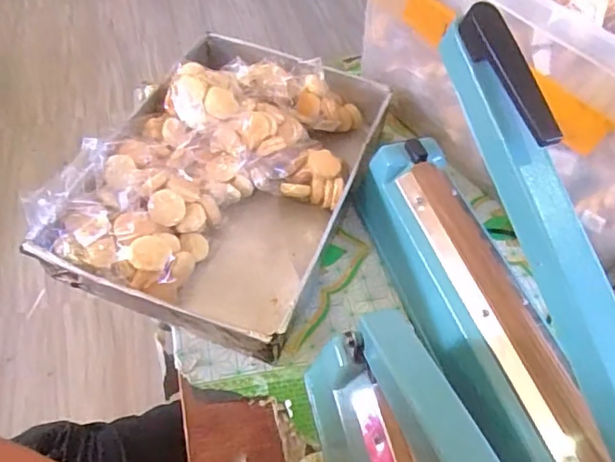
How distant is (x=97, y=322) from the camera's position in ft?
3.865

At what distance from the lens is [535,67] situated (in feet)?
1.535

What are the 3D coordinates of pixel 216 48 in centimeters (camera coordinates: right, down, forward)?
(-10.9, -22.0, 66.7)

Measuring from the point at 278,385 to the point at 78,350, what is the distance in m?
0.836

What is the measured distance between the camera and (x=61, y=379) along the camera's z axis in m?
1.125

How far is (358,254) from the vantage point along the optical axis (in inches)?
21.93

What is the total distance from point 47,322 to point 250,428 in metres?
0.911

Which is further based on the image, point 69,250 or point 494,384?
point 69,250

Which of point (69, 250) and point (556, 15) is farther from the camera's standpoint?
point (69, 250)

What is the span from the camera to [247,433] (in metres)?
0.435

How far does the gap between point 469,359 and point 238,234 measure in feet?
0.819

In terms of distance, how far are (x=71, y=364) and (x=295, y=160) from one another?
81.8cm

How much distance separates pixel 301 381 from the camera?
0.465 m

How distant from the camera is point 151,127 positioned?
0.558m

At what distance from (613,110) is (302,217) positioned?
0.292 meters

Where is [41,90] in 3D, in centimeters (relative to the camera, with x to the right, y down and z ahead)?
(-80.6, -42.6, 167.8)

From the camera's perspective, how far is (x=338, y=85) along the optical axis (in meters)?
0.648

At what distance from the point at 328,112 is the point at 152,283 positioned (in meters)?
0.272

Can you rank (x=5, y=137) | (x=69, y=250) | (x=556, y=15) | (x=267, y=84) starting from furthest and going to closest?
1. (x=5, y=137)
2. (x=267, y=84)
3. (x=69, y=250)
4. (x=556, y=15)

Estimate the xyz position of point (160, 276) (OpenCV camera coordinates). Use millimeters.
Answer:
(-128, 39, 484)

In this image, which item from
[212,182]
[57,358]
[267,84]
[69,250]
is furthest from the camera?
[57,358]

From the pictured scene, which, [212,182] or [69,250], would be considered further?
[212,182]

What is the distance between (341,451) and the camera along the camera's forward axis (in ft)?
1.415
